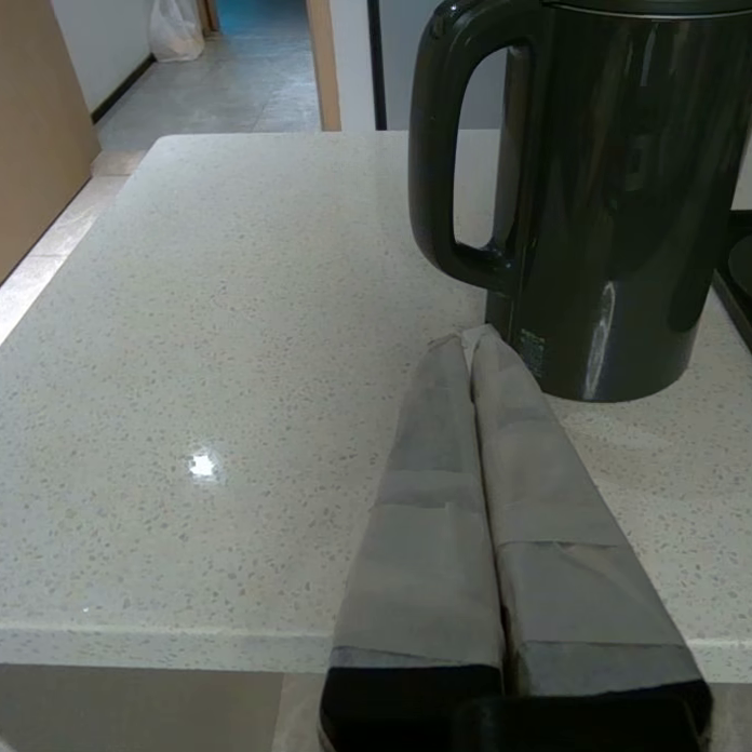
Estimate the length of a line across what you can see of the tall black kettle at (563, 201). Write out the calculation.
True span: about 17.2 cm
Endpoints: (408, 201), (733, 201)
Apparent span = 733 - 408 = 325 px
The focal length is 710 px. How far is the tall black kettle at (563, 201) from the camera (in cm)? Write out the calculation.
Distance from the camera = focal length * true span / apparent span = 710 * 17.2 / 325 = 37.6 cm
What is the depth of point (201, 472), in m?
0.427
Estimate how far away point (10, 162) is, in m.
2.489
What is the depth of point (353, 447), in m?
0.435
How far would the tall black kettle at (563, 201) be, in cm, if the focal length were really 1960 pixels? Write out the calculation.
Distance from the camera = focal length * true span / apparent span = 1960 * 17.2 / 325 = 103.7 cm
